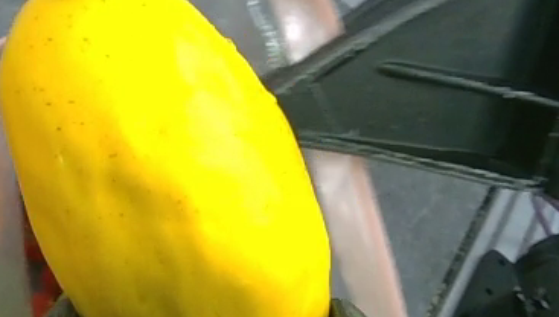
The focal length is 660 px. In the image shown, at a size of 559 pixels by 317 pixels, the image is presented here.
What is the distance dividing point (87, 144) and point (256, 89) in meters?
0.03

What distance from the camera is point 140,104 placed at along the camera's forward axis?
10.2 cm

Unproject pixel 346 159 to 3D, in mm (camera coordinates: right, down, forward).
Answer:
(18, 1, 186)

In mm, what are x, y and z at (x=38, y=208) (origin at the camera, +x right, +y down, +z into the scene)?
(-42, 9, 111)

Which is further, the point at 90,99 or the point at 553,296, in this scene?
the point at 553,296

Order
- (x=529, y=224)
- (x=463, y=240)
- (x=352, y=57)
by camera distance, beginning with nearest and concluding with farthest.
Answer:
1. (x=352, y=57)
2. (x=463, y=240)
3. (x=529, y=224)

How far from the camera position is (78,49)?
10.4 cm

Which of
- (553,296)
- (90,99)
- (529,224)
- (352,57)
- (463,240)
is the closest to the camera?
(90,99)

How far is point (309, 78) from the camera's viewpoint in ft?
0.56

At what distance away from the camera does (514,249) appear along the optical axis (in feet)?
2.06

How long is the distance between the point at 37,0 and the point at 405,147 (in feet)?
0.35

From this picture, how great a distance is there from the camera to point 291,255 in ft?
0.37

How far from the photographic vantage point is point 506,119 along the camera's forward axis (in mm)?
189

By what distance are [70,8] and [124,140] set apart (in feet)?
0.08

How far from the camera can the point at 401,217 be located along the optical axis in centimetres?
58.8

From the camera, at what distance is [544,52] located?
0.605 ft

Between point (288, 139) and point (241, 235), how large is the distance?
0.077 feet

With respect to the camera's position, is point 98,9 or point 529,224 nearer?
point 98,9

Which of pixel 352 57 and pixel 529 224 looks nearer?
pixel 352 57

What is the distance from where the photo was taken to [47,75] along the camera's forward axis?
0.10 m

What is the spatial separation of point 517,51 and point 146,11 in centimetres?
11.1

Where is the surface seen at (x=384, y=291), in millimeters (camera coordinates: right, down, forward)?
(29, 38, 186)
